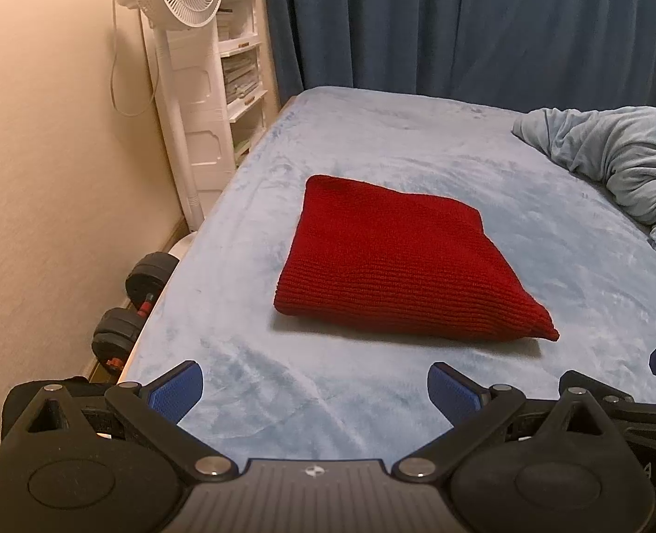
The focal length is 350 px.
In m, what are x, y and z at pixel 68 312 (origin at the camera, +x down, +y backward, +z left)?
(0.108, -0.677, 0.644)

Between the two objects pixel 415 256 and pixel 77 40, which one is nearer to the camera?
pixel 415 256

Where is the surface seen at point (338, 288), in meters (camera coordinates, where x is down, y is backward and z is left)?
(0.023, -0.367, -0.011)

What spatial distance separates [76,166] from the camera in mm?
667

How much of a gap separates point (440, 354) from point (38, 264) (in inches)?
32.05

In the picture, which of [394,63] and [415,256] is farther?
[394,63]

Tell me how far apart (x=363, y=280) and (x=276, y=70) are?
4.251ft

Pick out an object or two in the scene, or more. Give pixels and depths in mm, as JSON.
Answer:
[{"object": "bed", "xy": [420, 146], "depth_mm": 868}, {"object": "red knitted garment", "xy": [401, 262], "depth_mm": 378}]

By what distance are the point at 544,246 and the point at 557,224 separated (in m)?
0.111

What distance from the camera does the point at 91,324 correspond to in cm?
76.3

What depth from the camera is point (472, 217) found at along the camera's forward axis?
0.476 metres

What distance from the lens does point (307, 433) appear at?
11.64 inches

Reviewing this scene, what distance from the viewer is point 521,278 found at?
0.477 metres

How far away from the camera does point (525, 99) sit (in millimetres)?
1200

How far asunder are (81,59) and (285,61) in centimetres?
88.0

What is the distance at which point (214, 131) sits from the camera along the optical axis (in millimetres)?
1039

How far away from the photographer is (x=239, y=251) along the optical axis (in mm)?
516

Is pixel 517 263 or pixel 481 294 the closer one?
pixel 481 294
